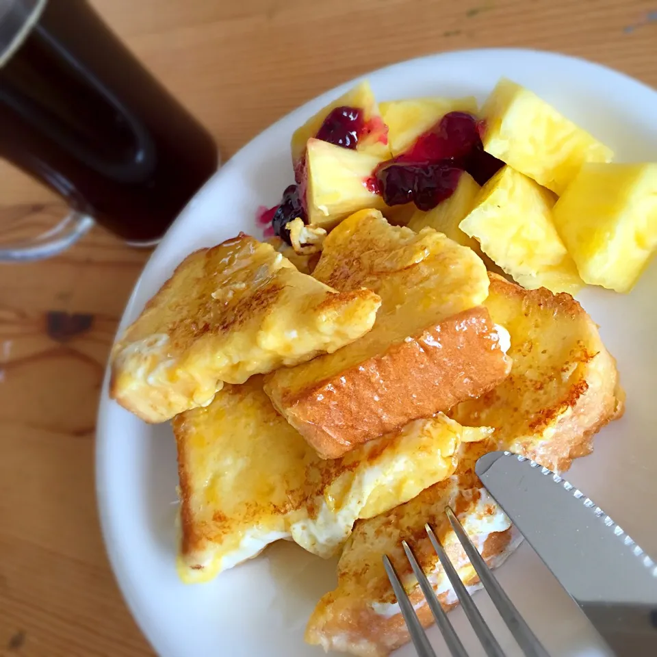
Input: Is the width of the french toast @ (290, 478) above 1.2 inches? Write 1 for yes and 0 for no.
Output: 1
Input: How much does the french toast @ (290, 478) measure along its longest side in inches? No need to be exact.
Output: 4 inches.
Input: In the real world, how long is the pineapple chunk @ (536, 137) in inches? No need to be exact.
Output: 2 inches.
Input: dist the french toast @ (290, 478) to the pineapple chunk @ (536, 137) in inches? No need to be exact.
Output: 6 inches.
